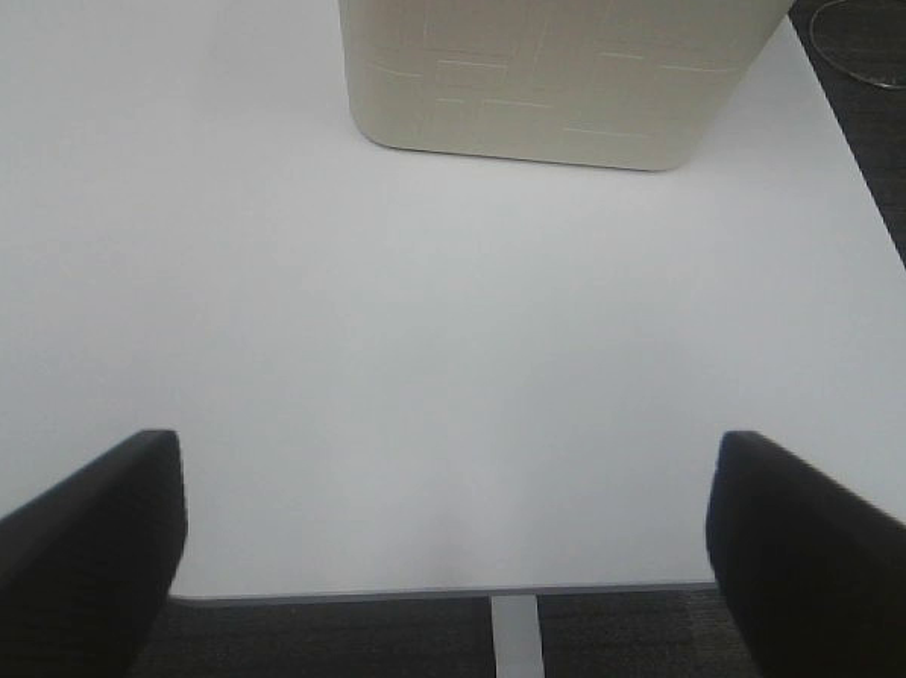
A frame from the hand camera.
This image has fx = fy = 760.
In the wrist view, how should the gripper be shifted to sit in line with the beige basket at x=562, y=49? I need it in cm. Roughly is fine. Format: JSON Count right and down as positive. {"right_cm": 6, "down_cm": -5}
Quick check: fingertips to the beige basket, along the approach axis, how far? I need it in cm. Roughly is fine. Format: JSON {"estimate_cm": 28}
